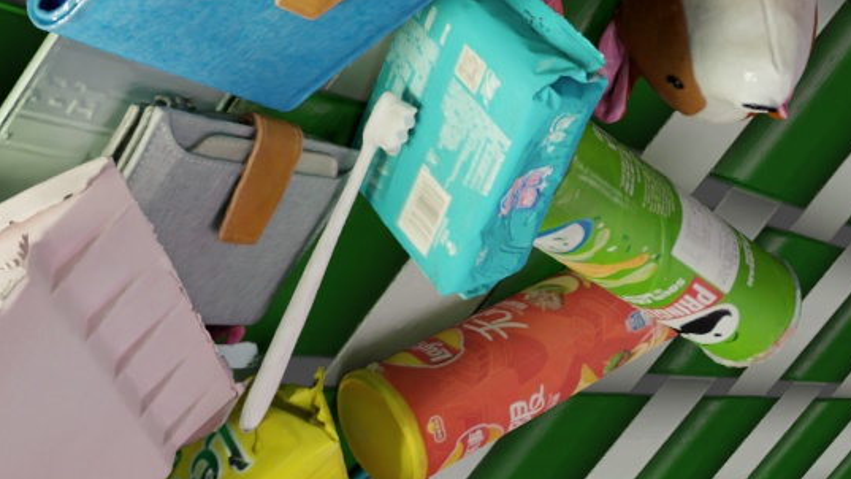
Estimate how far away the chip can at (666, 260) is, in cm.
77.1
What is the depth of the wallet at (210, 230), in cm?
59.4
